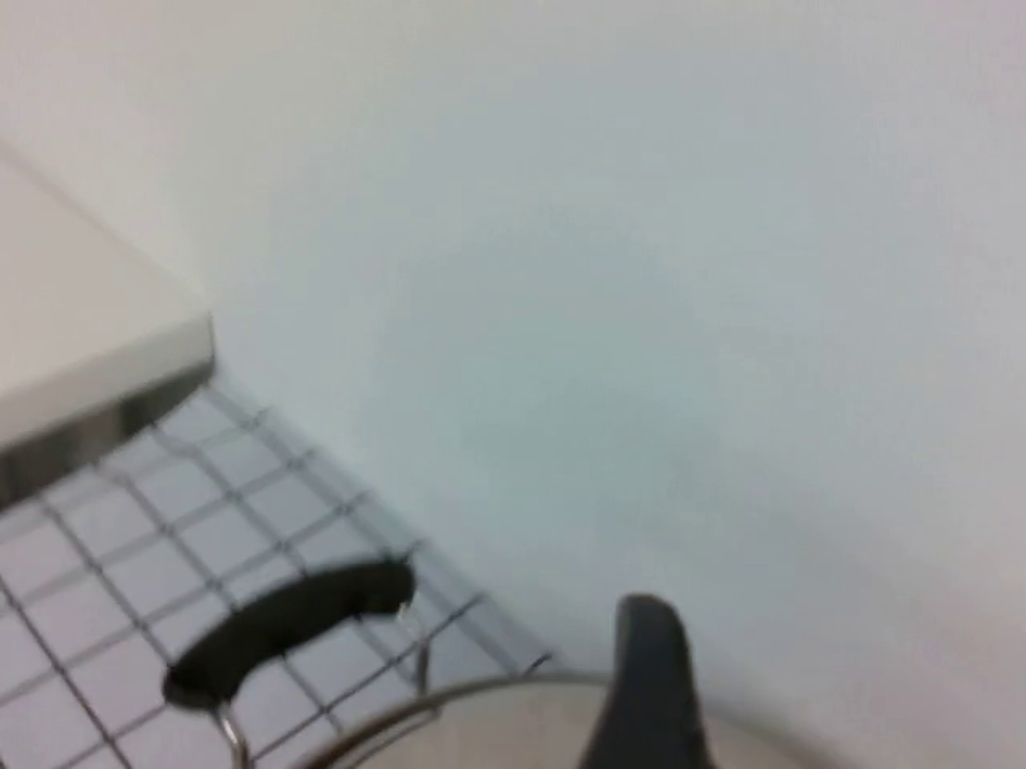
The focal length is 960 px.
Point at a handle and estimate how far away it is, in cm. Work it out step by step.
Pixel: (290, 616)
Endpoints: (164, 696), (403, 562)
Size in the image = √((403 − 164)² + (696 − 562)²) = 274 px
True size ≈ 7.8 cm
Depth = focal length × true size / size in the image = 960 × 7.8 / 274 = 27.3 cm
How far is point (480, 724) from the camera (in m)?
0.298
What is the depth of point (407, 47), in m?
0.382
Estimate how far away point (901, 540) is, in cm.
31.4
